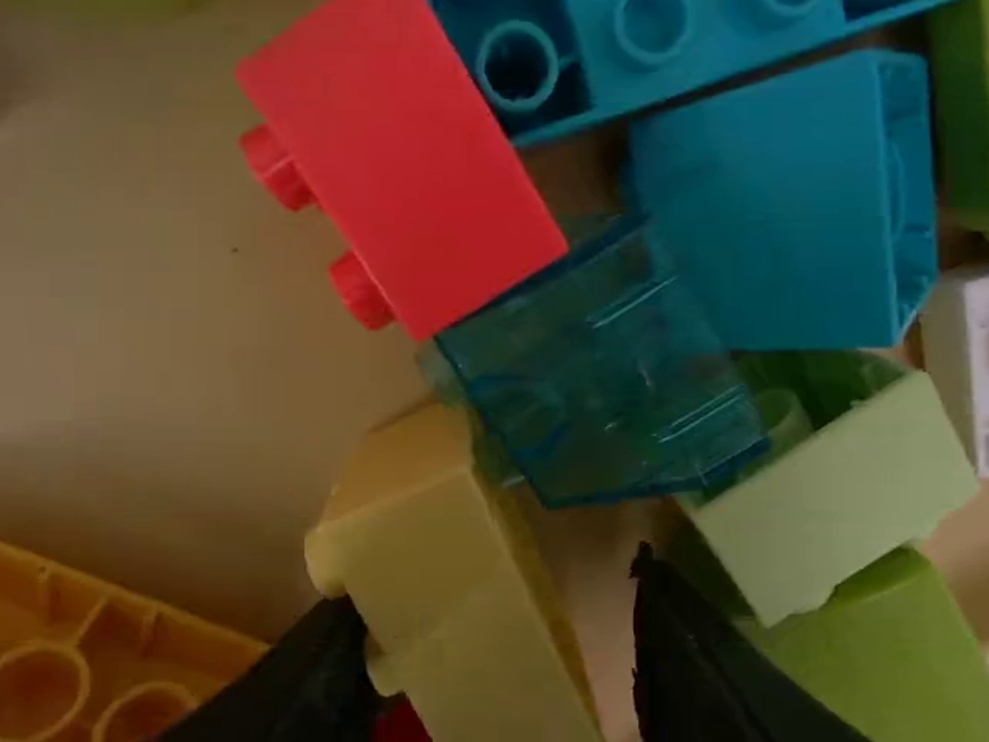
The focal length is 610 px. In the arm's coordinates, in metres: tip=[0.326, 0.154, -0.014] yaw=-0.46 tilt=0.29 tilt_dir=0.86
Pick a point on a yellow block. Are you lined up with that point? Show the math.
Yellow block: at (455, 595)
Going straight down, the gripper lands at: (510, 595)
Error right in the image ≈ -0.008 m
Error up in the image ≈ 0.014 m
Image right, in the arm's axes = (cos(yaw), sin(yaw)) = (cos(-0.46), sin(-0.46)) = (0.896, -0.444)
Image up, in the arm's axes = (-sin(yaw), cos(yaw)) = (0.444, 0.896)
Move = error right × image right + error up × image up = -0.008 × (0.896, -0.444) + 0.014 × (0.444, 0.896) = (-0.001, 0.016) m
New position = tip + move = (0.326, 0.154) + (-0.001, 0.016) = (0.325, 0.170) m
Length of the move = √((-0.001)² + 0.016²) = 0.016 m
Lined up (within 0.02 m)? 0.016 < 0.02, so yes
